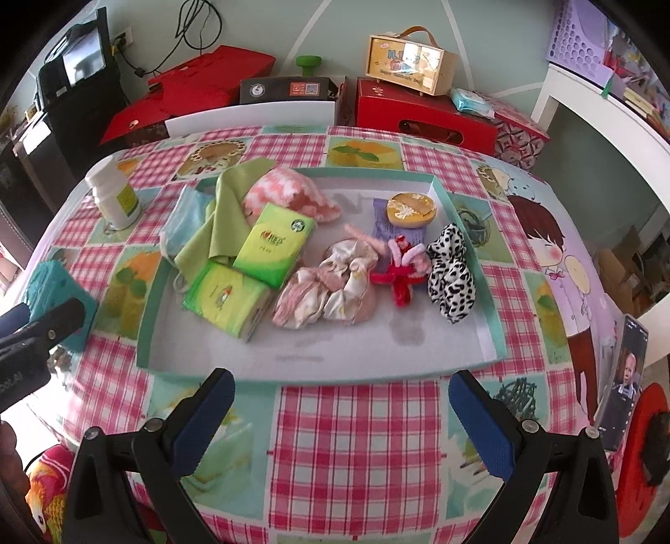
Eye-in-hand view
Looking through the camera, the spotted scrunchie located at x=450, y=272 is about 17.6 centimetres away.
The z-distance from the camera to the satin scrunchie located at x=331, y=289 is 19.2 centimetres.
Judging by eye, the teal tray located at x=486, y=293 is 19.6 centimetres from the camera.
As the crow flies, the teal tray located at x=486, y=293 to point x=525, y=390 is 9.8 centimetres.
Comparing point x=525, y=390 and point x=515, y=324, the more distant object is point x=515, y=324.
The depth of point x=403, y=209 is 23.1 centimetres.
The camera sees point x=461, y=255 at a depth of 20.6 centimetres.
